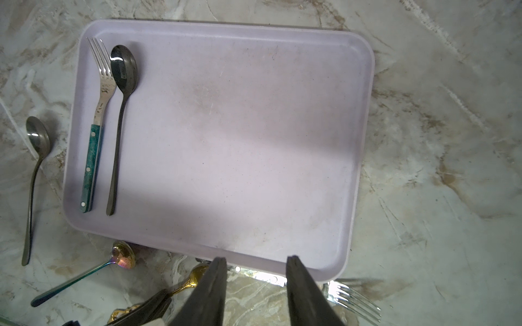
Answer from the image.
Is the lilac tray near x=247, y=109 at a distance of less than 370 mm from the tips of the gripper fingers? Yes
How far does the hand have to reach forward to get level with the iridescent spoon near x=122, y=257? 0.099 m
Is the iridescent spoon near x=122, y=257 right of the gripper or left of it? Left
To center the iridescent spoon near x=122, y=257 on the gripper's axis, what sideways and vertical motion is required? Left: 0.179 m, down: 0.125 m
